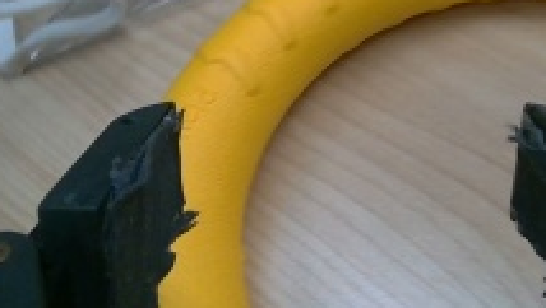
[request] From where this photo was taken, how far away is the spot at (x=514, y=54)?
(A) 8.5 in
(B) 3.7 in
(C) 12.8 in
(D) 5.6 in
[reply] (A) 8.5 in
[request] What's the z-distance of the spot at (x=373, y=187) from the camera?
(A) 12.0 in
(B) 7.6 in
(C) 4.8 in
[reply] (B) 7.6 in
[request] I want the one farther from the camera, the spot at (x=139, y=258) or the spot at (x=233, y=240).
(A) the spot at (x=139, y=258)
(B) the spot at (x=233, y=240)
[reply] (B) the spot at (x=233, y=240)
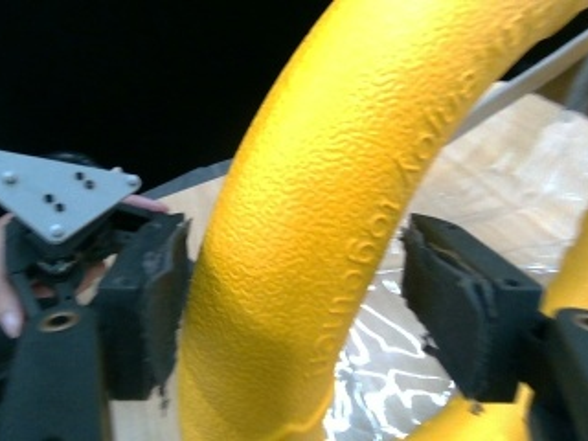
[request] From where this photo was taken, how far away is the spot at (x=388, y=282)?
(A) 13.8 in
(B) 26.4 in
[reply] (A) 13.8 in
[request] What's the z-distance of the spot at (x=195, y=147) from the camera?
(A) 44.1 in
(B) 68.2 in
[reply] (A) 44.1 in
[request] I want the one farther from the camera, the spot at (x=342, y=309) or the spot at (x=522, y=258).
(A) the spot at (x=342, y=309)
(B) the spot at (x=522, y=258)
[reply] (B) the spot at (x=522, y=258)
